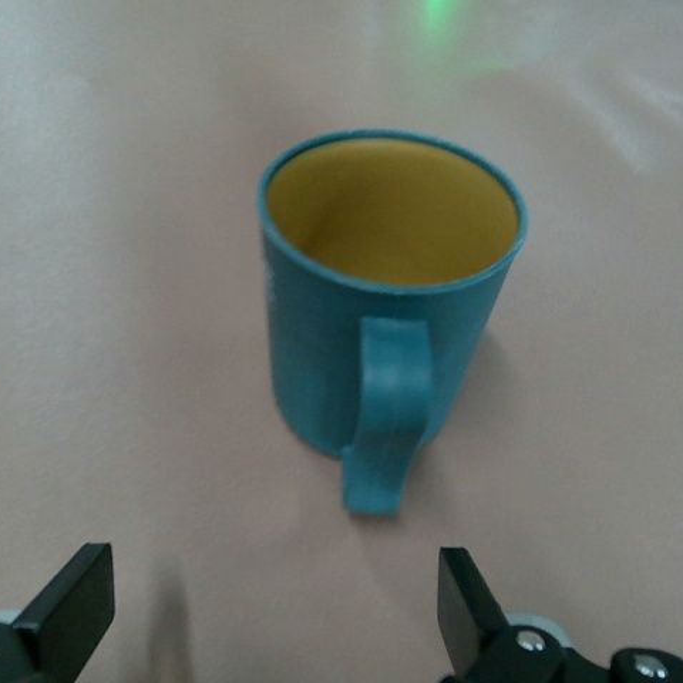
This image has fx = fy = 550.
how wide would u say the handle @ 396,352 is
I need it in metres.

0.018 metres

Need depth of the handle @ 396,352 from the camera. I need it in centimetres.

14.1 centimetres

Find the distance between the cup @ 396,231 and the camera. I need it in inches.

8.2 inches

